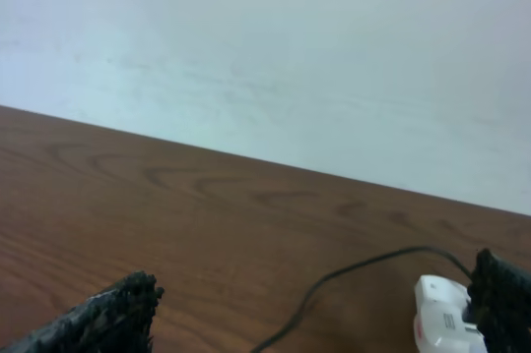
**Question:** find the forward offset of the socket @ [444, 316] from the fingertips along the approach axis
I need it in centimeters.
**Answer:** about 16.0 centimeters

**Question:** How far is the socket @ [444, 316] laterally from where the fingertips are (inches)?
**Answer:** right: 5.6 inches

